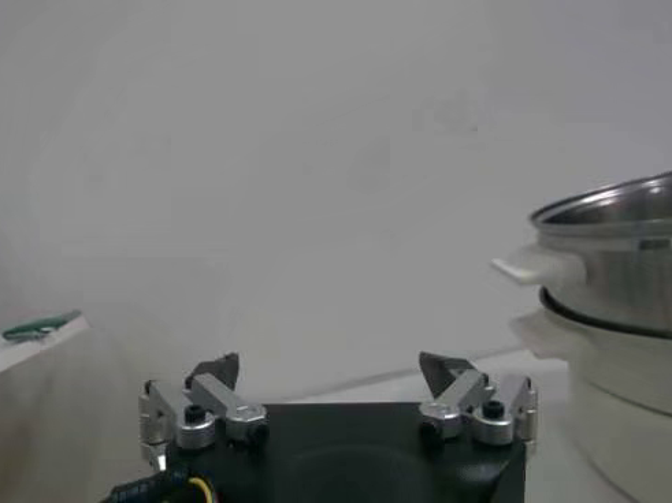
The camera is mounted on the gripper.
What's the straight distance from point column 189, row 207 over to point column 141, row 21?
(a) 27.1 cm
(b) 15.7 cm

a

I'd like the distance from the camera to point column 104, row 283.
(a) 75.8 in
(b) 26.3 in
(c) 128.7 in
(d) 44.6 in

b

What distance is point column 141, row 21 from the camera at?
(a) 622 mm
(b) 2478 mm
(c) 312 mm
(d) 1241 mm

a

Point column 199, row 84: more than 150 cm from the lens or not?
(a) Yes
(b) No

b

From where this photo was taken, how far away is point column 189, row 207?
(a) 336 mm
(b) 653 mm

b

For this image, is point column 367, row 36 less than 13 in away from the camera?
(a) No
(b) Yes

a

